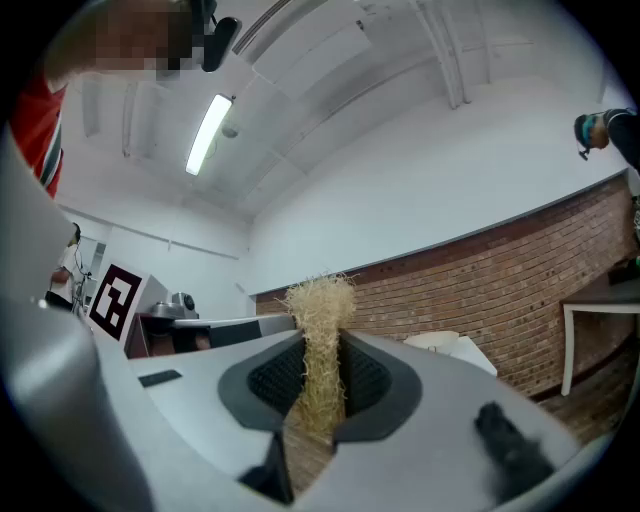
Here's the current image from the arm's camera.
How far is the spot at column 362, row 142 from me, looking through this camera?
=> About 67.0 inches from the camera.
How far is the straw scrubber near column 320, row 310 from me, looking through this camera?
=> About 3.6 inches from the camera.
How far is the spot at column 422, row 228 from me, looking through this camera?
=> About 42.1 inches from the camera.
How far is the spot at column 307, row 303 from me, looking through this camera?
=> About 3.7 inches from the camera.
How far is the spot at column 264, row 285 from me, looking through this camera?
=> About 92.3 inches from the camera.
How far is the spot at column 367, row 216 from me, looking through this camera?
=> About 56.3 inches from the camera.
